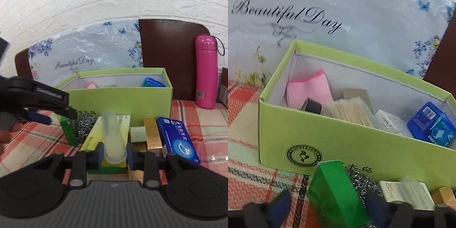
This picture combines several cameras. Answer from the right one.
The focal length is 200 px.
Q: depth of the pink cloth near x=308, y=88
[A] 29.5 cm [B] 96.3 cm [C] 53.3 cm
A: [A] 29.5 cm
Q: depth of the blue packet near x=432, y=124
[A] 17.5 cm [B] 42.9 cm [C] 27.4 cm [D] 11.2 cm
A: [C] 27.4 cm
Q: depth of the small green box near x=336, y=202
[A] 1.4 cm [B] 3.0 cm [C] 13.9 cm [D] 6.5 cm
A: [C] 13.9 cm
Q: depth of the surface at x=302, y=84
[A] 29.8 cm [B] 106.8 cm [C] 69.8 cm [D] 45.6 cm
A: [A] 29.8 cm
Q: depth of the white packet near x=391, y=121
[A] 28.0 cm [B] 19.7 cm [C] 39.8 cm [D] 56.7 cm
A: [A] 28.0 cm
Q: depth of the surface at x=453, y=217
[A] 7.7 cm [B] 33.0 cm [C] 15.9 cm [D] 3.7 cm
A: [A] 7.7 cm
